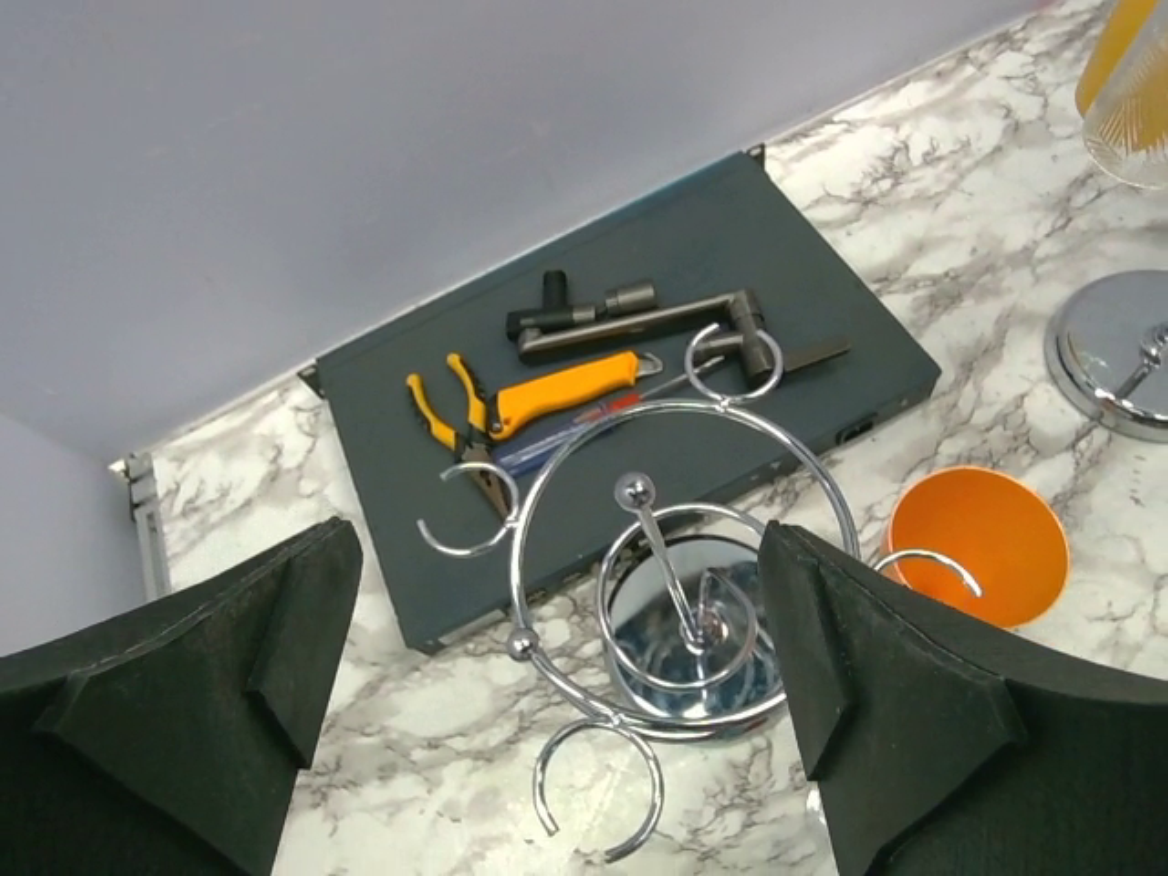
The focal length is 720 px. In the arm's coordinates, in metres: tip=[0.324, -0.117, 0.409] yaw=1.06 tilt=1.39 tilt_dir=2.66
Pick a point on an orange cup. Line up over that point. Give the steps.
Orange cup: at (975, 515)
Spot straight below the gripper: (683, 752)
Error right in the picture ≈ 0.176 m
Error up in the picture ≈ 0.103 m
Picture right, in the arm's axes = (cos(yaw), sin(yaw)) = (cos(1.06), sin(1.06)) = (0.489, 0.872)
Picture up, in the arm's axes = (-sin(yaw), cos(yaw)) = (-0.872, 0.489)
Move = error right · picture right + error up · picture up = 0.176 · (0.489, 0.872) + 0.103 · (-0.872, 0.489) = (-0.004, 0.204) m
Goal = tip + move = (0.324, -0.117) + (-0.004, 0.204) = (0.320, 0.087) m
Length of the move = √((-0.004)² + 0.204²) = 0.204 m
Already lined up (within 0.02 m)? 0.204 ≥ 0.02, so no
